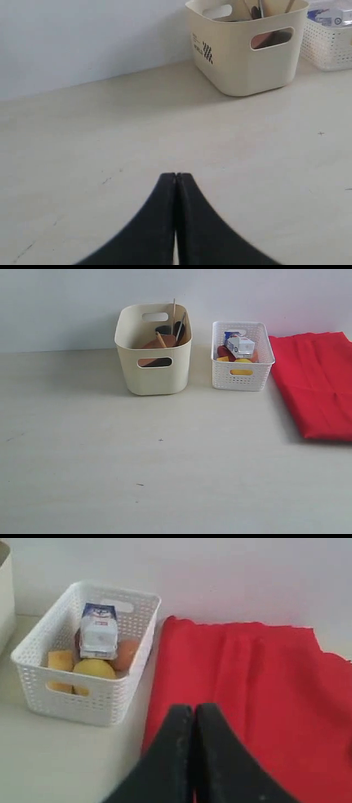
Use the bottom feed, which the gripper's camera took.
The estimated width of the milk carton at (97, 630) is fifty-four millimetres.
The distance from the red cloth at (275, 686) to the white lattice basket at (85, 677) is two hundred eighty-one millimetres.
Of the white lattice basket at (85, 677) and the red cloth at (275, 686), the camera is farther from the red cloth.
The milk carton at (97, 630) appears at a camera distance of five hundred sixty-eight millimetres.
